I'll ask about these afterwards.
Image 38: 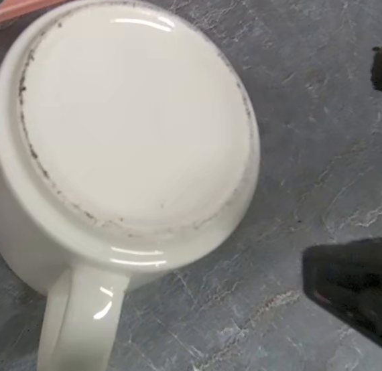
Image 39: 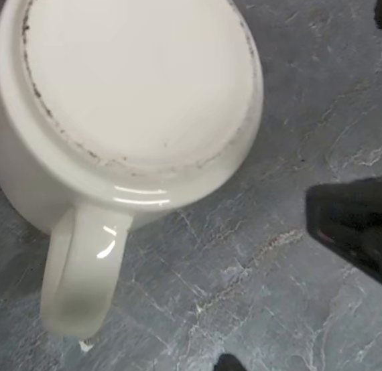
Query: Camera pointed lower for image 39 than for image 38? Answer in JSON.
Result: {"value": "yes"}
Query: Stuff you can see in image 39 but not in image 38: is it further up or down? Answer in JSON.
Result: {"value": "down"}
